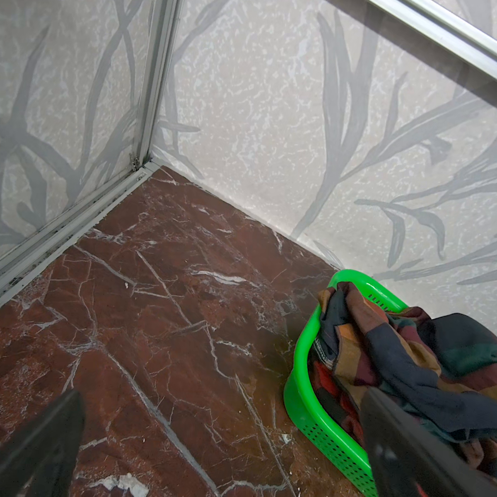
1. If the image were cropped to keep only x < width / 2, would the part of the cloth seen at (462, 396) be cut out?
Yes
2. Is a rightward sweep from the image centre the one that risks meeting the green basket seen at (327, 430)?
Yes
